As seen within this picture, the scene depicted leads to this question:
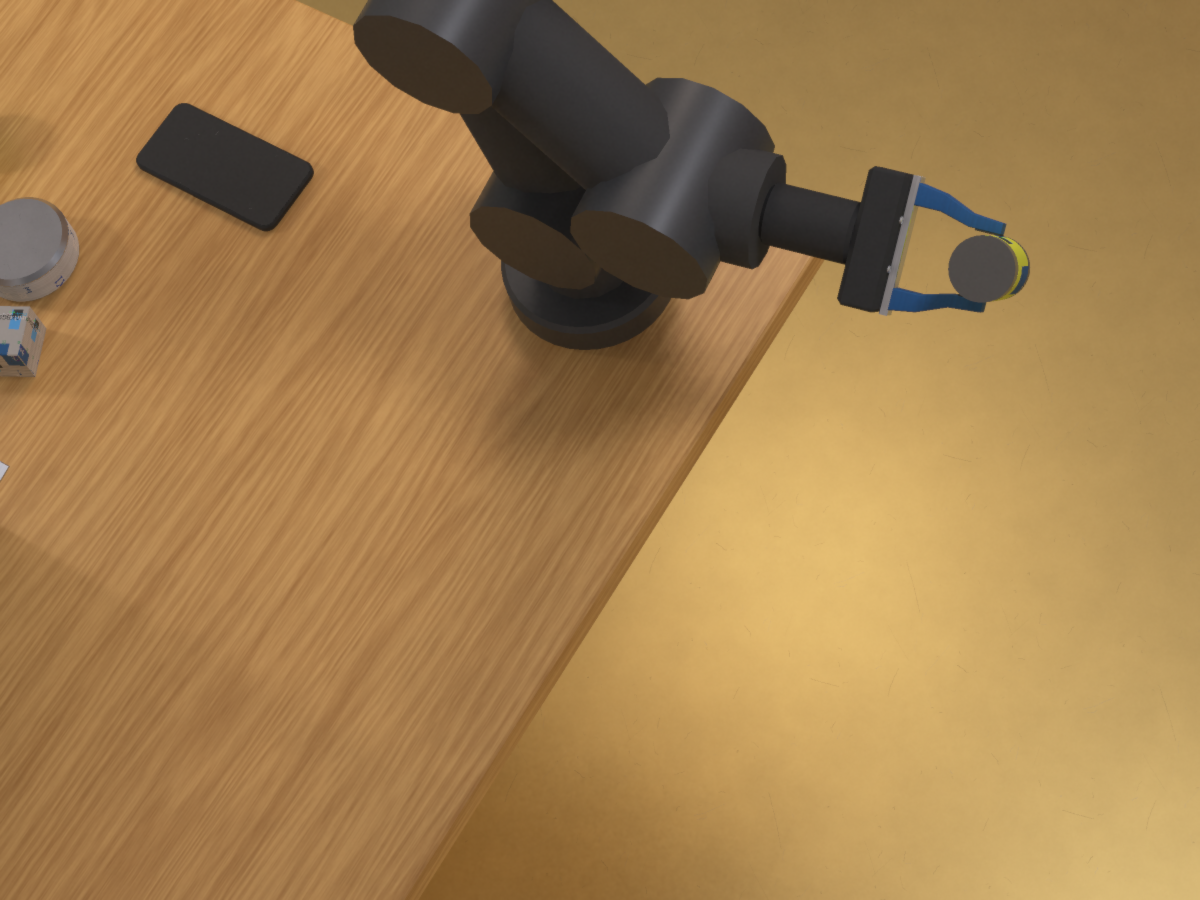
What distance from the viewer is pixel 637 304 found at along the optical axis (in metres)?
1.891

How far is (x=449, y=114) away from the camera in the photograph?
203.7 centimetres

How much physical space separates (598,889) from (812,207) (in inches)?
42.67

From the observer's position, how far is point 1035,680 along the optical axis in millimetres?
2554

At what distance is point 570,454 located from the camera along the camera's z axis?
6.178 feet

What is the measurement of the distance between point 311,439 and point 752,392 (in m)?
0.920

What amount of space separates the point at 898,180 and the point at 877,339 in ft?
3.697

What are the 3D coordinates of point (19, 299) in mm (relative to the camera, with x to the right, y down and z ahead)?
(-481, -125, 2012)

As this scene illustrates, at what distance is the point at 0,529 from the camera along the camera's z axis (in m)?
1.930

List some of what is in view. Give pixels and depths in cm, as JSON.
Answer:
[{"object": "phone", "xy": [225, 166], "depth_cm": 203.8}]

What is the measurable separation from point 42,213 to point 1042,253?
4.029 feet

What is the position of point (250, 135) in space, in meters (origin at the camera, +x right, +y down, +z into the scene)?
(-0.295, -0.265, 2.048)

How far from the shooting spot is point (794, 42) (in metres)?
2.944

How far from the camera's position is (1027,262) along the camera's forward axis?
5.379 ft

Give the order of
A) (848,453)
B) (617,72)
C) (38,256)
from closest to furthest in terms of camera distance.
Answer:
1. (617,72)
2. (38,256)
3. (848,453)

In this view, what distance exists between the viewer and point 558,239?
177.3 centimetres

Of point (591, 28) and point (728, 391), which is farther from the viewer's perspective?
point (591, 28)
